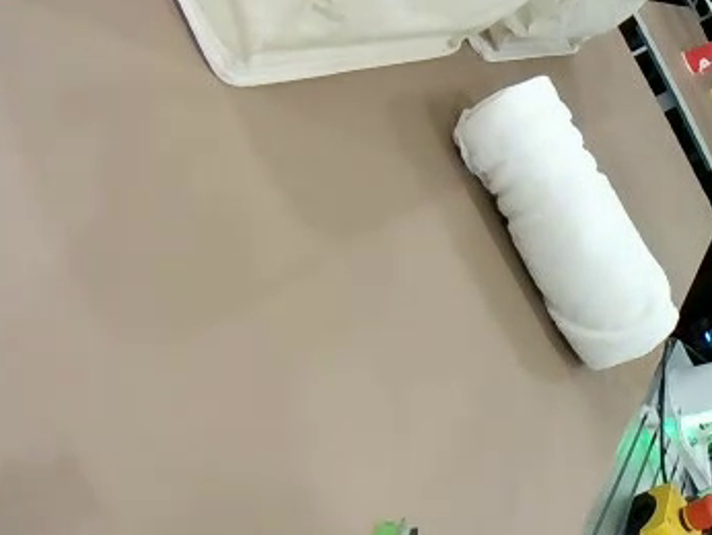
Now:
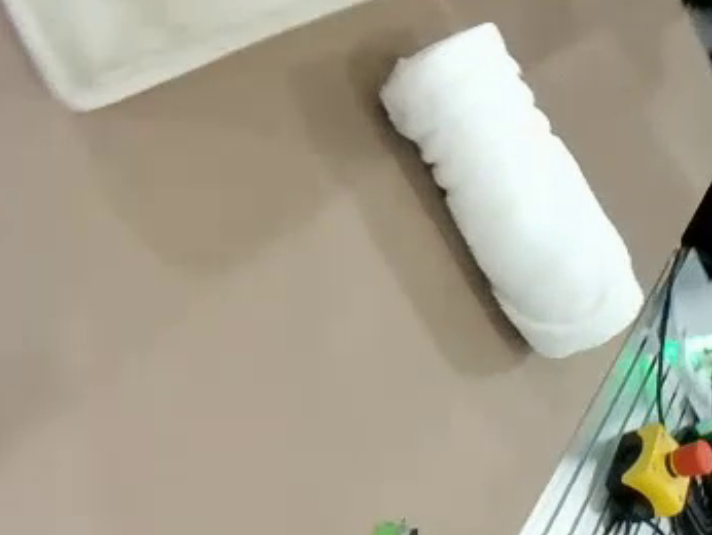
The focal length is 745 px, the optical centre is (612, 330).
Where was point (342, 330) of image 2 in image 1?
[437, 313]
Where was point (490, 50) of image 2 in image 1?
[549, 96]
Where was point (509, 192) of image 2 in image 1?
[569, 213]
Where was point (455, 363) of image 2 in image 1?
[524, 362]
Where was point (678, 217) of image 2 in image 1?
[679, 285]
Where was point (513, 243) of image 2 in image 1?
[573, 257]
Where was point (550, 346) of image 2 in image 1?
[602, 354]
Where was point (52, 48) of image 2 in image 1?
[213, 28]
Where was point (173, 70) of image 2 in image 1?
[302, 75]
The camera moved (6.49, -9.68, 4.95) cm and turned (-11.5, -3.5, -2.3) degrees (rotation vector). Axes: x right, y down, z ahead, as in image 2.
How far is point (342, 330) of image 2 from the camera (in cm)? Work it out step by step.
Same point in image 1: (437, 313)
Lens distortion: too large to triangulate
Depth by eye ≈ 36.1 cm
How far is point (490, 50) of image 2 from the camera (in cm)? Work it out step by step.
Same point in image 1: (549, 96)
Lens distortion: too large to triangulate
Depth by eye ≈ 41.0 cm
